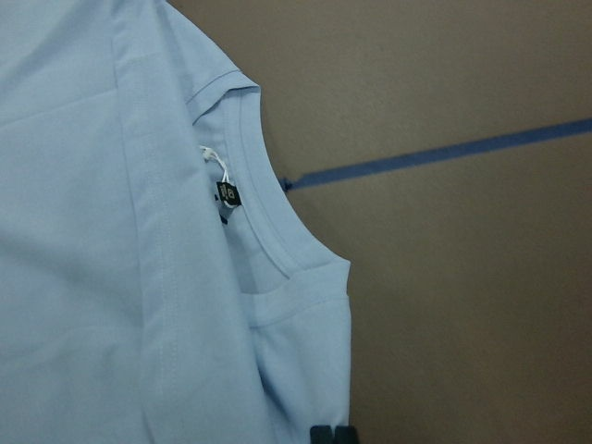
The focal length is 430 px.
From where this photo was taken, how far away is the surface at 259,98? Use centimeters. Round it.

The depth is 30 centimeters.

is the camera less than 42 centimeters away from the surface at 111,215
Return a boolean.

true

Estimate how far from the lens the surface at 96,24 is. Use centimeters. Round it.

About 33 centimeters.

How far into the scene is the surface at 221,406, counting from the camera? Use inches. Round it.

About 8 inches.

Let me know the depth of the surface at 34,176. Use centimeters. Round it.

About 28 centimeters from the camera.

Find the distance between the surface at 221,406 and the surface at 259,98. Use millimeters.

The distance is about 197 millimeters.

